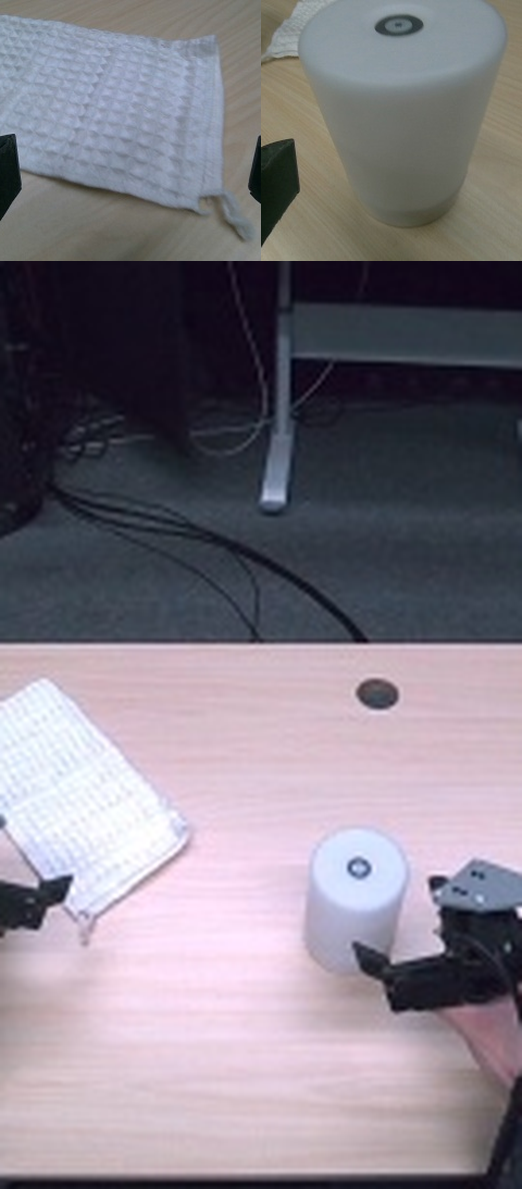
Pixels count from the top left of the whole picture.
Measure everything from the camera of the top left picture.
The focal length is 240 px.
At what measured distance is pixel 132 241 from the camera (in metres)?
0.137

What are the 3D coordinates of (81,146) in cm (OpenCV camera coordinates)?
(-3.4, 1.1, 16.0)

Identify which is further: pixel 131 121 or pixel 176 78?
pixel 176 78

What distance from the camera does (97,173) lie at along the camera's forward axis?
150 mm

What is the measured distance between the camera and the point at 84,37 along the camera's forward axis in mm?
227

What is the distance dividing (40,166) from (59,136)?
0.025 meters

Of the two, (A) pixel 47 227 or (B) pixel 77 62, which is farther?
(B) pixel 77 62

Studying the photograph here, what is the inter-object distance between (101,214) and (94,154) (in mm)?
38

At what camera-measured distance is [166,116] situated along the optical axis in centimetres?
18.3

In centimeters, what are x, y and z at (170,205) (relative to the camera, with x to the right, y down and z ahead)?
(2.4, 4.6, 14.7)

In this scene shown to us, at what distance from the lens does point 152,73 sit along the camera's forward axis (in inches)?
8.13

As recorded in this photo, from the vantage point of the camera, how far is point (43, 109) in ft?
0.586

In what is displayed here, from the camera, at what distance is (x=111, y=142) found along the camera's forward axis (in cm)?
16.4

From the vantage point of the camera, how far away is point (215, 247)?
13.8 cm

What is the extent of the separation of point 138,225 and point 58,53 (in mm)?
164

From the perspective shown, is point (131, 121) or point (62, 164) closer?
point (62, 164)

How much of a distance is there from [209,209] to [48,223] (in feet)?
0.323
